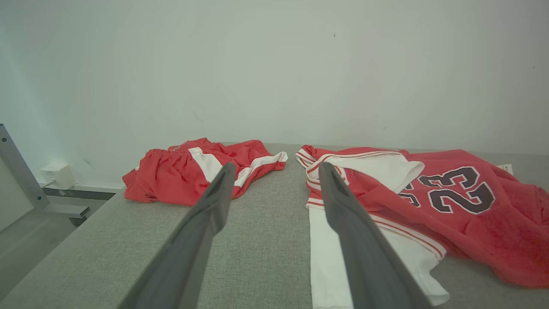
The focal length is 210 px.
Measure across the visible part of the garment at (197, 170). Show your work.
Physical span ~ 26.8 cm
Endpoints: (125, 183), (287, 156)
Span in the image = sqrt((287 - 125)**2 + (183 - 156)**2) = 164 px
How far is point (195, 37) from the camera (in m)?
0.54
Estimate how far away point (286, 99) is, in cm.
59.0
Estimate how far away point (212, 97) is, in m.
0.60
